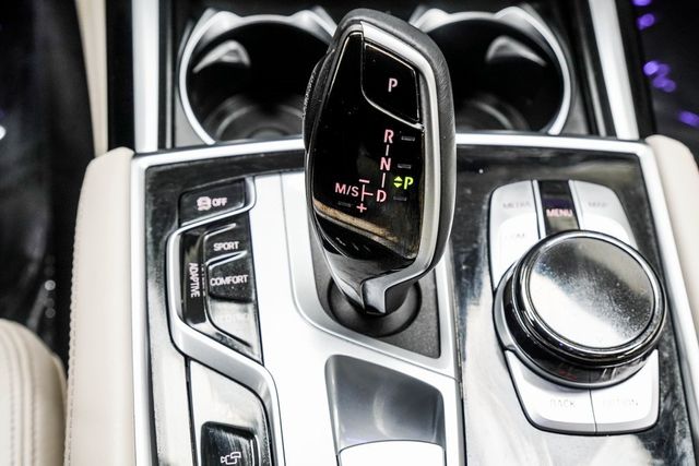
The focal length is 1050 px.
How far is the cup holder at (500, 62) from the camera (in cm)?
47.2
